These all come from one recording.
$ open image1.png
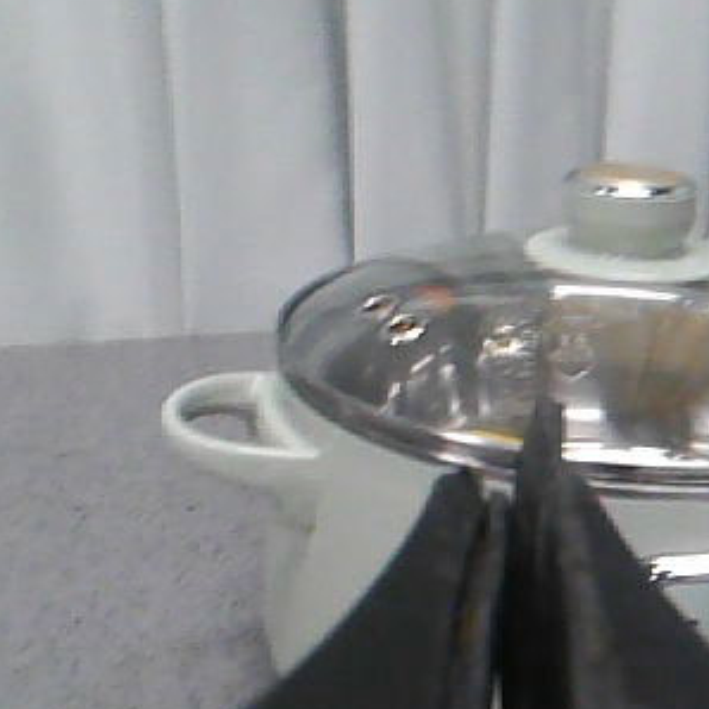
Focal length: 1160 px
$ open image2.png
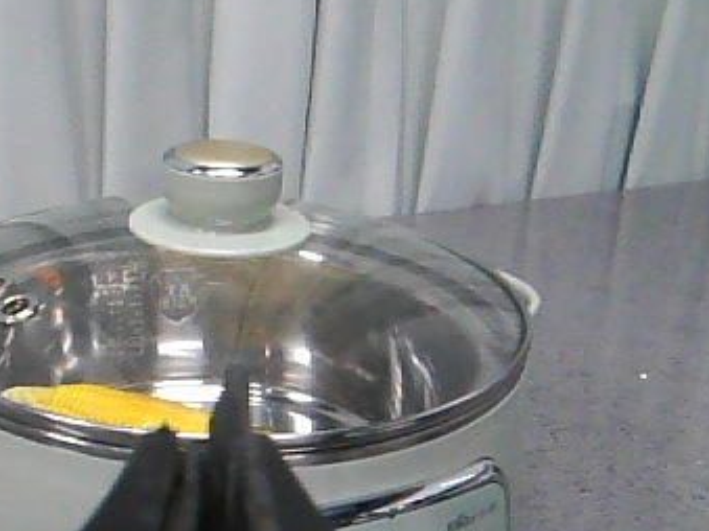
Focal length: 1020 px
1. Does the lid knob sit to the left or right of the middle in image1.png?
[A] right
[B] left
A
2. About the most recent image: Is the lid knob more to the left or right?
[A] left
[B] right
A
